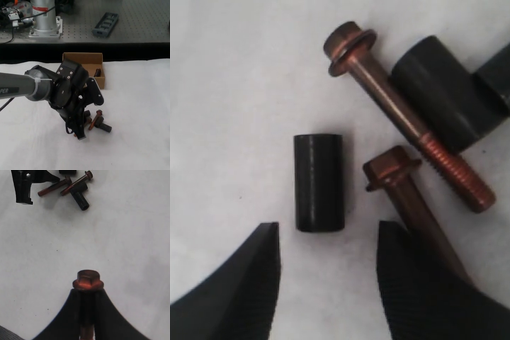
camera-to-point at [413, 23] distance: 117 millimeters
the black sleeve near [320, 183] depth from viewpoint: 116 millimeters
the point at [467, 261] compared to the point at [437, 269], nearer: the point at [437, 269]
the point at [214, 153] depth estimate: 144 millimeters
